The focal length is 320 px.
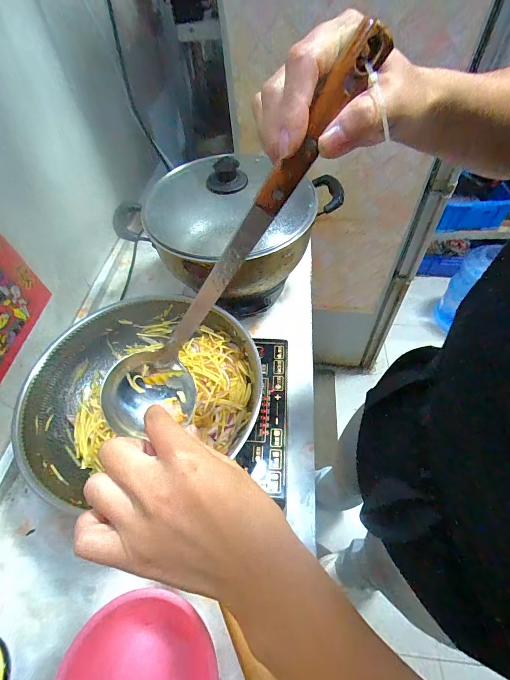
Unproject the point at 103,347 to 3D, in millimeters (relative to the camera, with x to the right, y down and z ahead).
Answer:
(-256, 13, 538)

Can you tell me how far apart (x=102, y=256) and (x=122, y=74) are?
1.217ft

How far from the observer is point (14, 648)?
1.289ft

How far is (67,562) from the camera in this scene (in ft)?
1.468

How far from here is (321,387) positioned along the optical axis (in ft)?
4.682

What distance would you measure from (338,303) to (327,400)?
0.478 meters

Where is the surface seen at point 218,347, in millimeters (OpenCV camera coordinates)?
(-59, 13, 524)

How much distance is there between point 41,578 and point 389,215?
3.287 feet

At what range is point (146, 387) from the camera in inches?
10.53

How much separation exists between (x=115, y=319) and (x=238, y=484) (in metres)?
0.439

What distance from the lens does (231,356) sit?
20.32 inches

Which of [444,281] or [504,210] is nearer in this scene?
[504,210]

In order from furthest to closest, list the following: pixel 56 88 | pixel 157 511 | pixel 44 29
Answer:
pixel 56 88
pixel 44 29
pixel 157 511

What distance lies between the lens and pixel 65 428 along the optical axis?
0.471m

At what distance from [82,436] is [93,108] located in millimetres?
667

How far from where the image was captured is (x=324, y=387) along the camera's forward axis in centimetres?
142.4

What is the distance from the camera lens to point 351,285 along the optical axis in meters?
1.057

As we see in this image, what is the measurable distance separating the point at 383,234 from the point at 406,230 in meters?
0.063

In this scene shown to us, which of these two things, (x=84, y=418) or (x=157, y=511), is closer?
(x=157, y=511)

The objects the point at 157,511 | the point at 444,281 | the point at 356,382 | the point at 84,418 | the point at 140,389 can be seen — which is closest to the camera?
the point at 157,511

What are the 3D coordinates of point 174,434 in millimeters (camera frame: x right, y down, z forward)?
(-46, 54, 183)

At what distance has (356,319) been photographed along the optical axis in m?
1.178
